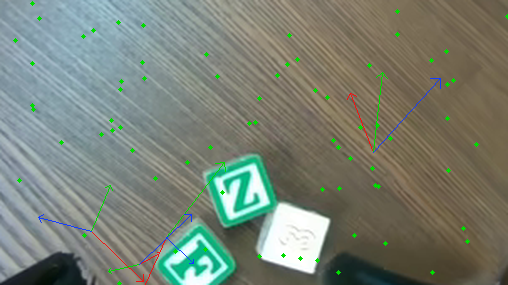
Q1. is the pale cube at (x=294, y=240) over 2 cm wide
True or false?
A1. true

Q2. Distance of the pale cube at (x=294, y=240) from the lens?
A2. about 28.4 cm

